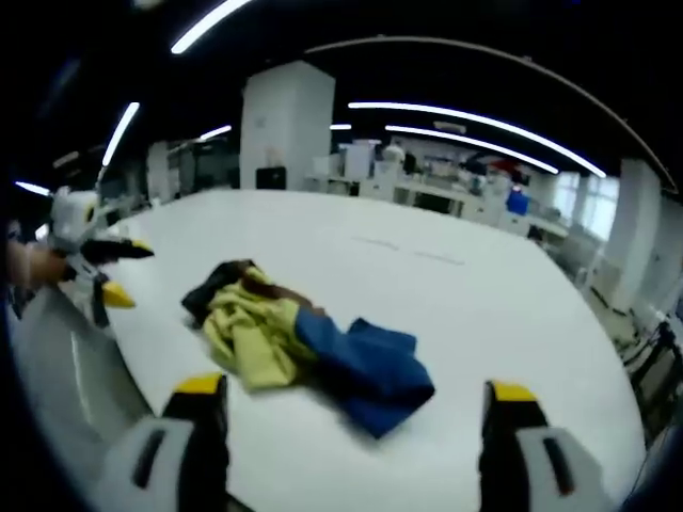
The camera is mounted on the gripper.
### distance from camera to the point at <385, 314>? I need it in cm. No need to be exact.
32 cm

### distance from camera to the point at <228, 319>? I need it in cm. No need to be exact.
23 cm

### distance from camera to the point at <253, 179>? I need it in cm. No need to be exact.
276 cm

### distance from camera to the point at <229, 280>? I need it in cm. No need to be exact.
28 cm

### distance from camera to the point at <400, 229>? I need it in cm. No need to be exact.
71 cm

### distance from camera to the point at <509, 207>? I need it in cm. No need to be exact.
206 cm

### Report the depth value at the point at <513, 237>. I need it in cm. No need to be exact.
88 cm

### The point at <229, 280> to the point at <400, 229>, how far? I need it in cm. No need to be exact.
57 cm

